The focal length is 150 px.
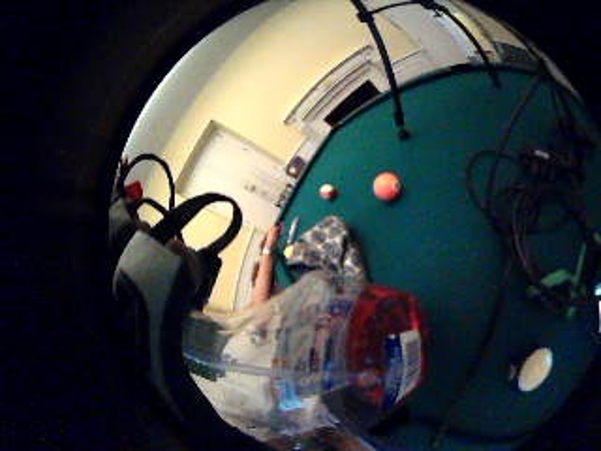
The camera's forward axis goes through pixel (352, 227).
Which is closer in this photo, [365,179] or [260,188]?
[365,179]

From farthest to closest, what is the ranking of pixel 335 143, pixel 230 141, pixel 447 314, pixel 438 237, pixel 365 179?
pixel 230 141, pixel 335 143, pixel 365 179, pixel 438 237, pixel 447 314

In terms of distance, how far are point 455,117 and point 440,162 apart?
0.20 metres

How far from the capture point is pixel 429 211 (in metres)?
0.25

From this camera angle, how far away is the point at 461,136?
10.09 inches

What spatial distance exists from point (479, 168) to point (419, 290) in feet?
0.79

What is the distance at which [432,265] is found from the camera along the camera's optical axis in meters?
0.21

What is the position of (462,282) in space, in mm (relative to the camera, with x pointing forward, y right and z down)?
(163, 149, 75)

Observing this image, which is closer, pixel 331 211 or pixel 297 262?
pixel 297 262

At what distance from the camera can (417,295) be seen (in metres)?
0.20

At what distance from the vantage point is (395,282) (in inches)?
9.36

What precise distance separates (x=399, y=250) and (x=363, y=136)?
0.64m

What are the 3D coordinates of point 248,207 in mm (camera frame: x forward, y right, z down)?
(2322, -1839, -351)

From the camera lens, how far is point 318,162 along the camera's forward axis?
1.08 metres

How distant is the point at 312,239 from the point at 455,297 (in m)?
0.27

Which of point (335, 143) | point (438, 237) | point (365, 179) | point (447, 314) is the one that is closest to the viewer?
point (447, 314)

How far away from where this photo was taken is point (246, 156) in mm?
2172

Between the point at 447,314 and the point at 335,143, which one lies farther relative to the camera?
the point at 335,143

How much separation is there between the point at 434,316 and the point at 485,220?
15.5cm

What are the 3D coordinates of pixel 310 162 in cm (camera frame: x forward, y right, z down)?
(118.7, -34.7, -54.3)

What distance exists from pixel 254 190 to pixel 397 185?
2809mm

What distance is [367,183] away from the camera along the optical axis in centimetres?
44.0

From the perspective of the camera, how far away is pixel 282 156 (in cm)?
248.7
